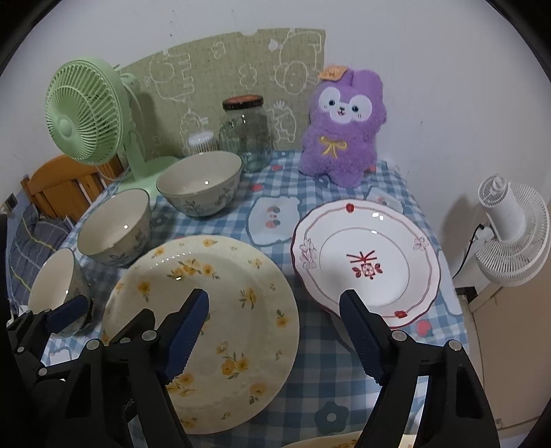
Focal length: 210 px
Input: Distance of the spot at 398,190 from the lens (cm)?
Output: 33.3 cm
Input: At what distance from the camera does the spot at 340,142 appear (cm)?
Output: 30.2 cm
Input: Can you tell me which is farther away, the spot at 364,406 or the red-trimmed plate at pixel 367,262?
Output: the red-trimmed plate at pixel 367,262
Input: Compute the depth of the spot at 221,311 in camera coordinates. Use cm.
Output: 20.0 cm
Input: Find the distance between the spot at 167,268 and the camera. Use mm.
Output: 220 mm
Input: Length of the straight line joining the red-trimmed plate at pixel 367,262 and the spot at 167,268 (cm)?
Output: 23.3 cm
